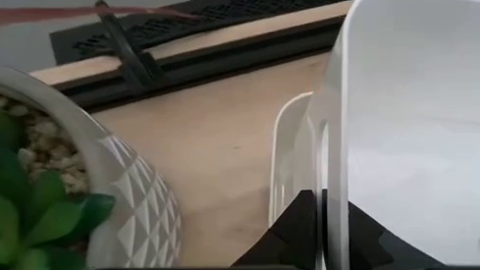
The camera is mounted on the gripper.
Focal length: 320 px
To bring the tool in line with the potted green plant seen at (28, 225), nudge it left.
